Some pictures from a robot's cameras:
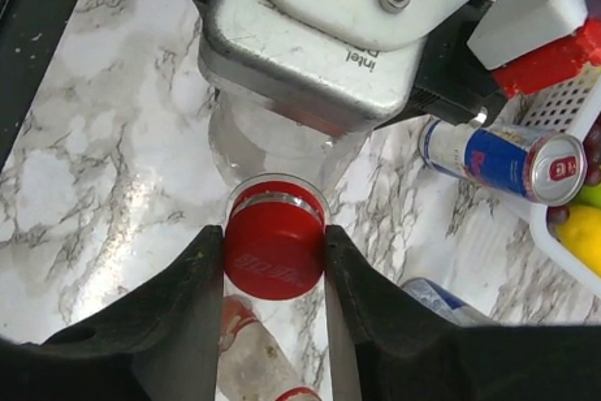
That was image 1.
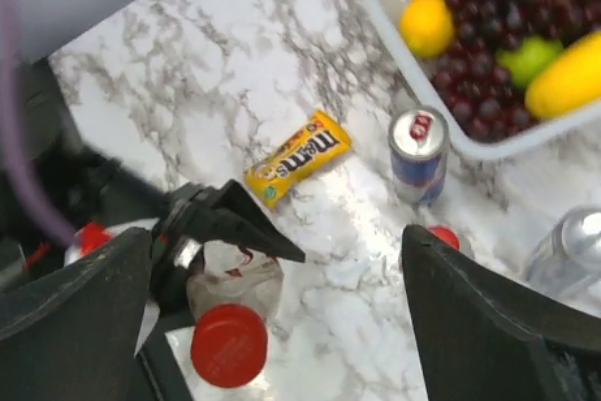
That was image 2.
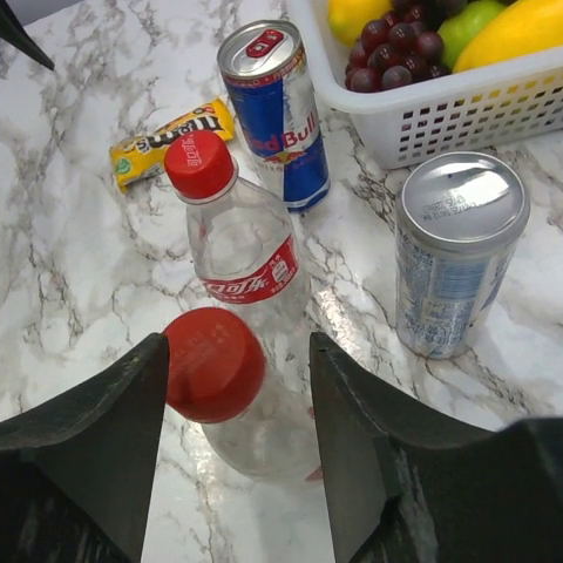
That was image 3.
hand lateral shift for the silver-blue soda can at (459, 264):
right by 9.0 cm
